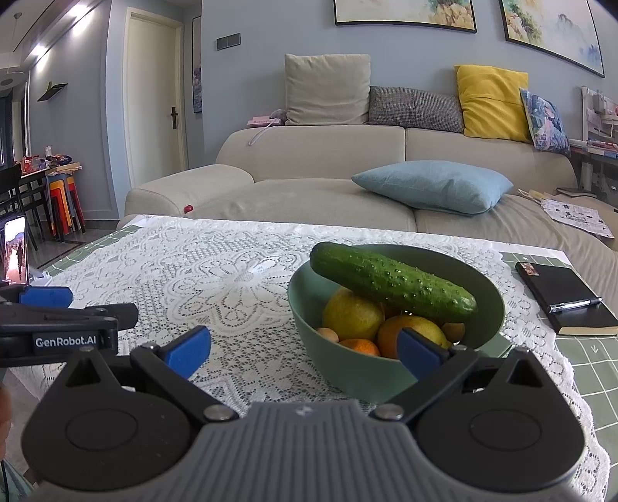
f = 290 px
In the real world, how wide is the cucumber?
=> 37 mm
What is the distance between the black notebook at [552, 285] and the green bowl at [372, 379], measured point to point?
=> 401 mm
